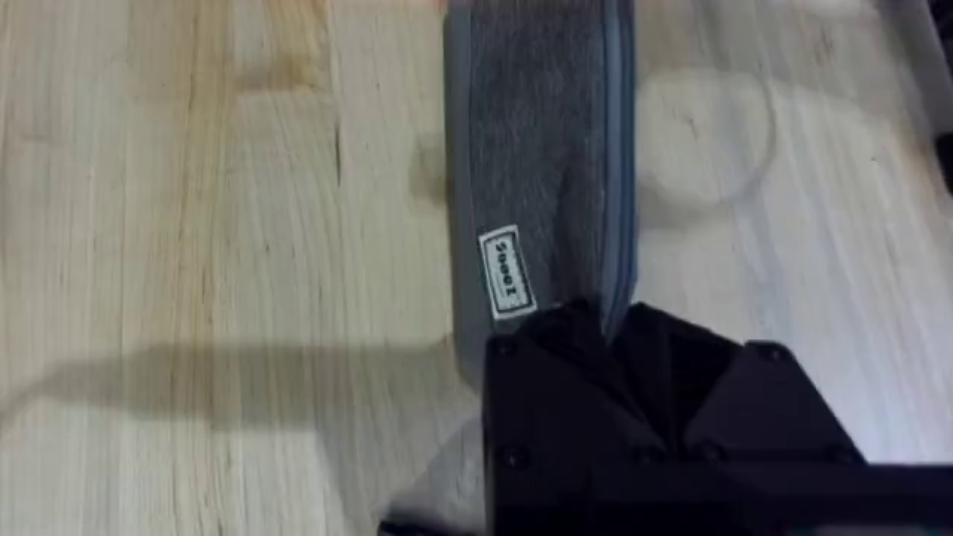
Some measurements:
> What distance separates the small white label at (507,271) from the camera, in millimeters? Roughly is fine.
Around 231 mm
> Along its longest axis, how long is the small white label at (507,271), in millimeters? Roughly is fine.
Around 38 mm
